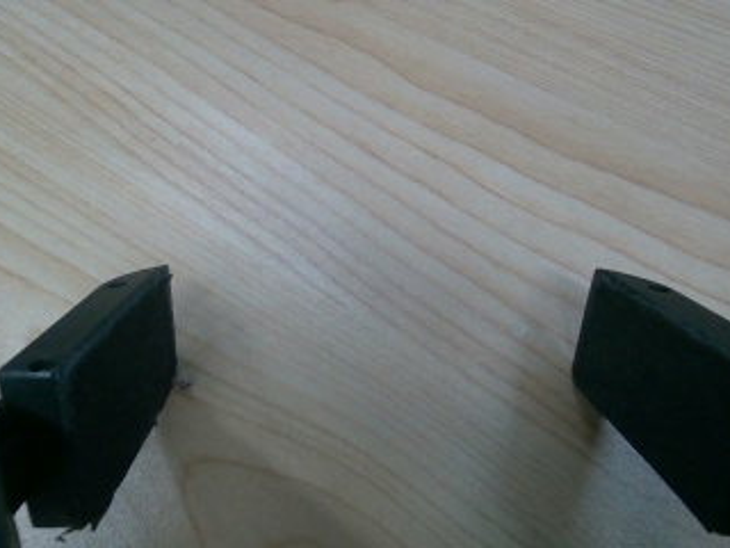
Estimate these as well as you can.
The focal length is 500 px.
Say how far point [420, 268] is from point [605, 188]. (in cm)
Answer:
5.4cm
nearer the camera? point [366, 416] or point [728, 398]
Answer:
point [728, 398]
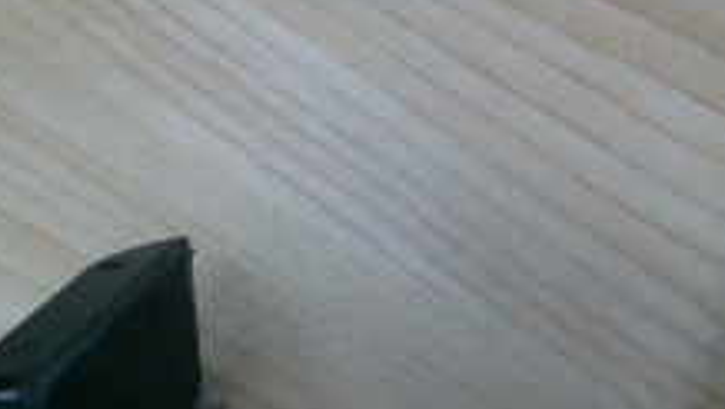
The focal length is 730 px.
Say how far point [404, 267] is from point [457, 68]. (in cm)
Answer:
4.0cm
